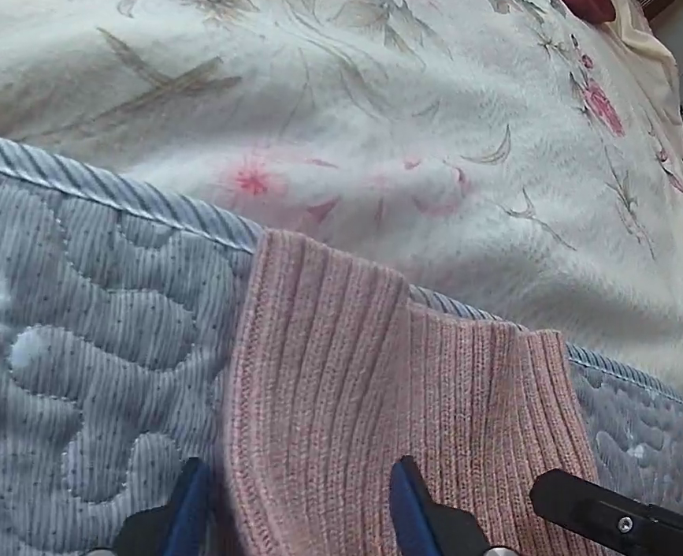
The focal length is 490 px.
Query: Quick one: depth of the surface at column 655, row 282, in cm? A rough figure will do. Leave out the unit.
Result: 35
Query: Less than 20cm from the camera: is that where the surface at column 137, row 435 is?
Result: Yep.
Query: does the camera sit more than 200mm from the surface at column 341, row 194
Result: Nope.
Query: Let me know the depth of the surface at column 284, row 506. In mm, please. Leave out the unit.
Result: 109
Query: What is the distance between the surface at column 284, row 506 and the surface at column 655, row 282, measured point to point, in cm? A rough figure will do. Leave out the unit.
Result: 37
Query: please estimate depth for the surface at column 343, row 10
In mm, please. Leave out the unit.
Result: 234
